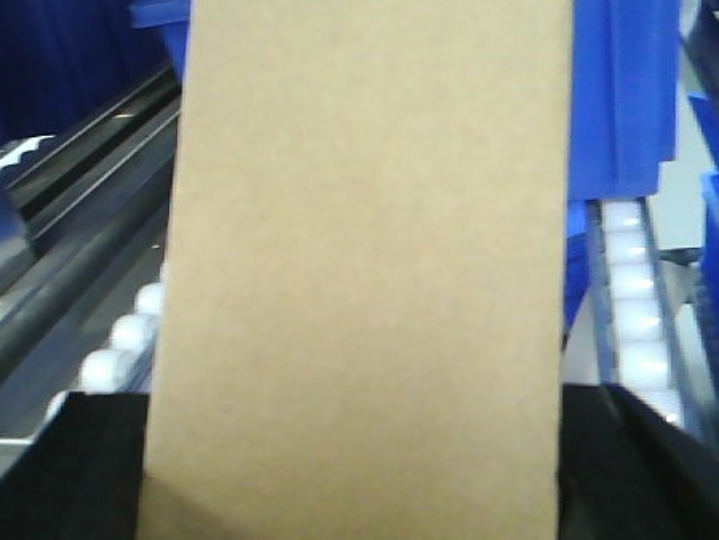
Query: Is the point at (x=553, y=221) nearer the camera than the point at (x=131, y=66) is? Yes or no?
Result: Yes.
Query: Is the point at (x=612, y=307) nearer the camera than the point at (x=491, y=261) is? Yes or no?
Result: No.
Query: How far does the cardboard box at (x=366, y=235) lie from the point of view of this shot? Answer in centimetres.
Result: Around 9 cm.
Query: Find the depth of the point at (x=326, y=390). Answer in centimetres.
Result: Around 9 cm.
